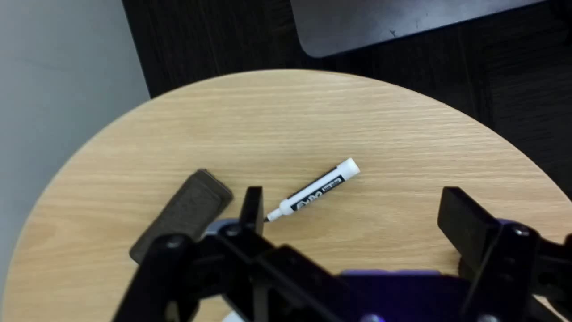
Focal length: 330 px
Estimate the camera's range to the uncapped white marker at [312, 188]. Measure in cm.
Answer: 33.8
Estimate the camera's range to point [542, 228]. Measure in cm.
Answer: 33.2
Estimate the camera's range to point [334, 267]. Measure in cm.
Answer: 36.5
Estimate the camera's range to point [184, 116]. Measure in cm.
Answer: 36.1
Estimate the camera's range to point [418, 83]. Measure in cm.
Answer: 102.8
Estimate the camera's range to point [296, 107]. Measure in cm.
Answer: 34.6
